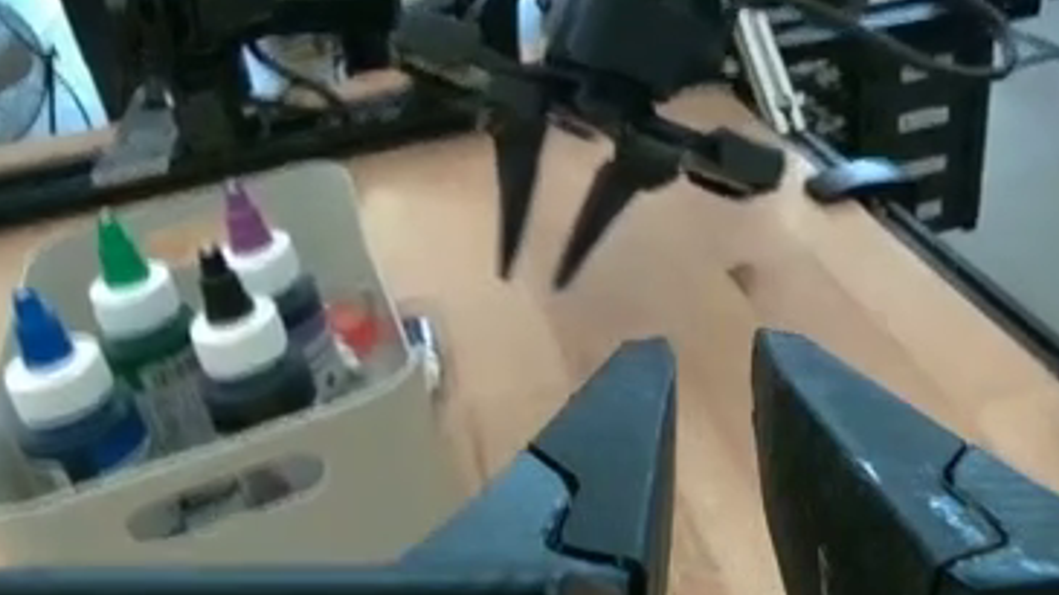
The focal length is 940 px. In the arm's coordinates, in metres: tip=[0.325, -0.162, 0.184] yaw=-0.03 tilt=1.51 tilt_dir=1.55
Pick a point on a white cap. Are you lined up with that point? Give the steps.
White cap: pixel (59, 390)
Going straight down, the gripper lands: below the image
Gap right in the image ≈ -0.184 m
Gap up in the image ≈ 0.135 m
Image right, in the arm's axes = (cos(yaw), sin(yaw)) = (cos(-0.03), sin(-0.03)) = (1.000, -0.030)
Image up, in the arm's axes = (-sin(yaw), cos(yaw)) = (0.030, 1.000)
Move = gap right · image right + gap up · image up = -0.184 · (1.000, -0.030) + 0.135 · (0.030, 1.000) = (-0.180, 0.141) m
New position = tip + move = (0.325, -0.162) + (-0.180, 0.141) = (0.145, -0.021) m
Length of the move = √((-0.180)² + 0.141²) = 0.229 m
Lined up (within 0.02 m)? 0.229 ≥ 0.02, so no
